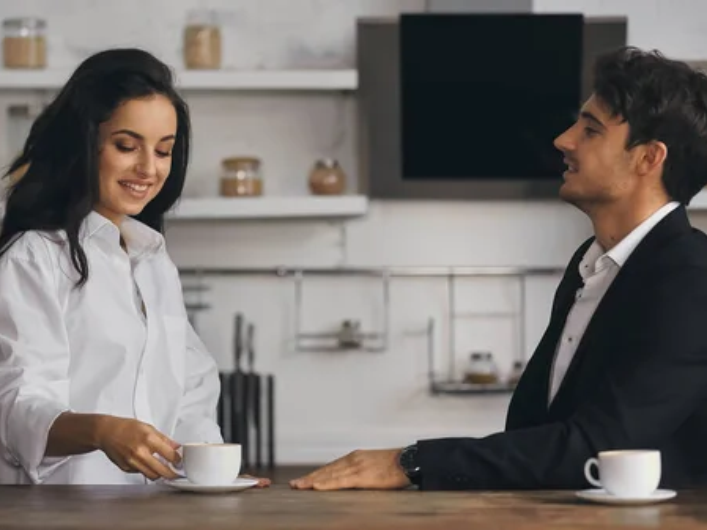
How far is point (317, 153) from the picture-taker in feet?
14.6

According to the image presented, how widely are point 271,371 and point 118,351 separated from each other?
6.80 feet

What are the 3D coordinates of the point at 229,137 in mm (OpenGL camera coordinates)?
(-344, 352, -4447)

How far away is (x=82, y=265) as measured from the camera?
2.42 meters

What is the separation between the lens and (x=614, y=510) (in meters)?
1.86

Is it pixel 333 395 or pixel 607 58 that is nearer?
pixel 607 58

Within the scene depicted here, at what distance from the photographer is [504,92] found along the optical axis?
433 centimetres

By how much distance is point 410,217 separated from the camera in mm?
4497

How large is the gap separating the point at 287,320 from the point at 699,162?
212cm

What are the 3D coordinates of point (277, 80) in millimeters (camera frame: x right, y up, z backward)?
(-199, 484, -4233)

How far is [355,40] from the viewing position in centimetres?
446

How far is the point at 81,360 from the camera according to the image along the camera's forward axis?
2414 mm

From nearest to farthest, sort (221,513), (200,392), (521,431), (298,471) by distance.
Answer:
1. (221,513)
2. (521,431)
3. (200,392)
4. (298,471)

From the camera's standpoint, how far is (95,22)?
14.6 ft

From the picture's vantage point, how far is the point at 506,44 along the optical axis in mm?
4311

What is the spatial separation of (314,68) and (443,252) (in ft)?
2.05

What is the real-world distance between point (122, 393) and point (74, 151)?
38 cm

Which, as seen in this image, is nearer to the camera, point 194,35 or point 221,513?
point 221,513

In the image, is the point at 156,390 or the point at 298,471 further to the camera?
the point at 298,471

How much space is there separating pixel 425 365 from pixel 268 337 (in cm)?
45

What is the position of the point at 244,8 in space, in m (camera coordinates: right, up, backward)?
(-0.30, 0.71, -4.46)

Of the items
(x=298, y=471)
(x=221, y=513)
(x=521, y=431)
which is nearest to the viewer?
(x=221, y=513)

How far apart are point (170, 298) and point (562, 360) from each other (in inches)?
25.2
